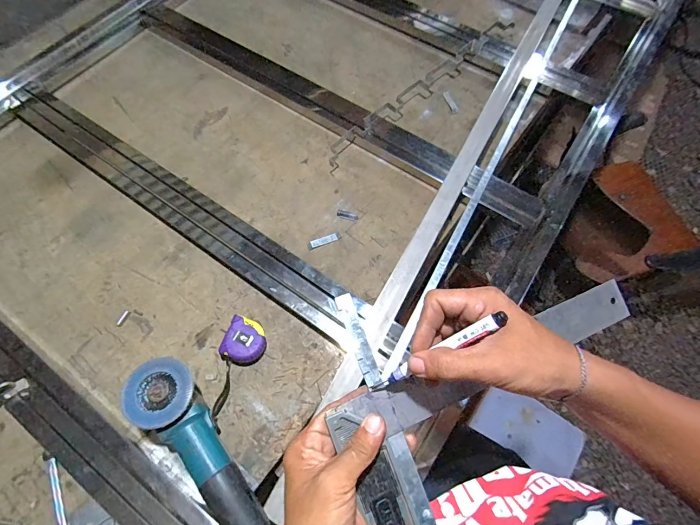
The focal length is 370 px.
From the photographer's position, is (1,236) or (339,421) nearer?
(339,421)

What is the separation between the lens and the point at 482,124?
0.758 metres

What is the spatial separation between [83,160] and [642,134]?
2.177 metres

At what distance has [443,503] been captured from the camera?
1.316ft

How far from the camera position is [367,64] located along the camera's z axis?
3.035ft

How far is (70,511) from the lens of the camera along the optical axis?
1.789 ft

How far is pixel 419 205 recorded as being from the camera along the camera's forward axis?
0.763m

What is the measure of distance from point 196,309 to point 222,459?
0.265 meters

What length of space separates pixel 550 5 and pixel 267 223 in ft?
2.972

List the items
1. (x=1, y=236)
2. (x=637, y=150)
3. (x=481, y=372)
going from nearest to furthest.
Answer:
(x=481, y=372) → (x=1, y=236) → (x=637, y=150)

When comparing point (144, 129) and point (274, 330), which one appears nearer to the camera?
point (274, 330)

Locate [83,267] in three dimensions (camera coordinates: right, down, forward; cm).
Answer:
(-51.7, 1.0, 71.0)

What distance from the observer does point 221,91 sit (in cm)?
89.3

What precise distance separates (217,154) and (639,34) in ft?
3.610

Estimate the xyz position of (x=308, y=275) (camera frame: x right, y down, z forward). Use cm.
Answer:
(-7.7, 2.3, 66.8)

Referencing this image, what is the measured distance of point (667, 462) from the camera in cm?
28.1

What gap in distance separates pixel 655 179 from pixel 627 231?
1.076 meters

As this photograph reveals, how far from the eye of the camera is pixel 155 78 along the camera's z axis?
0.910 m

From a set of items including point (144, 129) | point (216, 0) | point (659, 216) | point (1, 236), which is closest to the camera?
point (1, 236)

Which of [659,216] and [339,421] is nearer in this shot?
[339,421]

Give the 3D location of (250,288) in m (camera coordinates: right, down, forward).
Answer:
(-0.189, 0.049, 0.693)

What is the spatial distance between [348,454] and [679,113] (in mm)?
2437

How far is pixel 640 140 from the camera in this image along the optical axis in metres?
1.719
